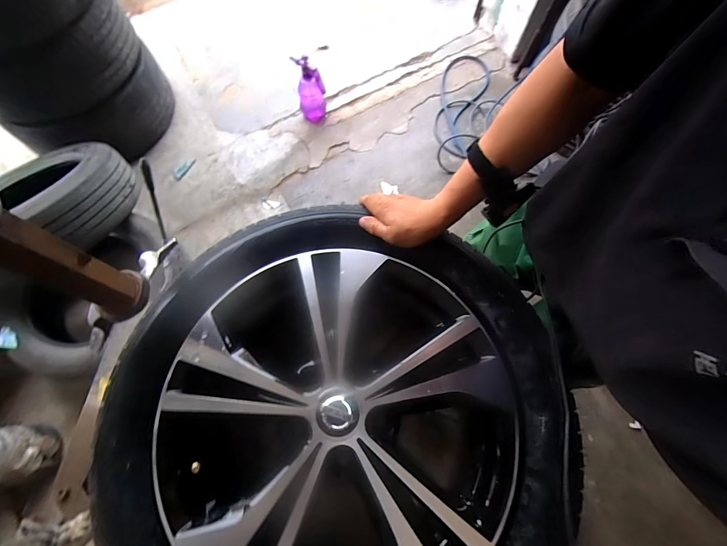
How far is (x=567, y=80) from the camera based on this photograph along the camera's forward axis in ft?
1.12

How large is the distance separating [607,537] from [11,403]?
2121mm

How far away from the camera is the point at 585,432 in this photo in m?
1.24

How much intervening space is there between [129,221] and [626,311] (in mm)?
1476

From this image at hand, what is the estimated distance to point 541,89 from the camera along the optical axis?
1.173 ft

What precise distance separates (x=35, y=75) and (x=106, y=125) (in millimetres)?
263

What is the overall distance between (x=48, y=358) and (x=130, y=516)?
1009 mm

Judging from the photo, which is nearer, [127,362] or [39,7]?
[127,362]

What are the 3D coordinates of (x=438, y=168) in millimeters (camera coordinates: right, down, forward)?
(346, -483, 1582)

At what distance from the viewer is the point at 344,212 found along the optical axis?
0.54 m

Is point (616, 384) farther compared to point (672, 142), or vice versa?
point (616, 384)

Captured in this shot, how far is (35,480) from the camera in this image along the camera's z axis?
1.10 metres

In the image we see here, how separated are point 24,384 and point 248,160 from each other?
1217mm

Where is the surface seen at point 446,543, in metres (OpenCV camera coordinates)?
(0.096, 0.314, 0.396)

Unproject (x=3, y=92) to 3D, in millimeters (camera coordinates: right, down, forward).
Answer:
(-1201, -602, 1139)

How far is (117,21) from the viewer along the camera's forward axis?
4.279 feet

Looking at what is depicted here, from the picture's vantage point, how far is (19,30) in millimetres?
1045

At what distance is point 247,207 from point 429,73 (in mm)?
1122

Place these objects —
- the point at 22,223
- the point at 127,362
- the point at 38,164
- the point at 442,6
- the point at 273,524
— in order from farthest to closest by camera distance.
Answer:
1. the point at 442,6
2. the point at 38,164
3. the point at 127,362
4. the point at 273,524
5. the point at 22,223

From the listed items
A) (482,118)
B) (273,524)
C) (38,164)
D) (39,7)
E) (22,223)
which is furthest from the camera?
(482,118)

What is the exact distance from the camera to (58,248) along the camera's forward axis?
30.0 centimetres

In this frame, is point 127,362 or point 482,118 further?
point 482,118

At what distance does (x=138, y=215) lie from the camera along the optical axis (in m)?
1.29
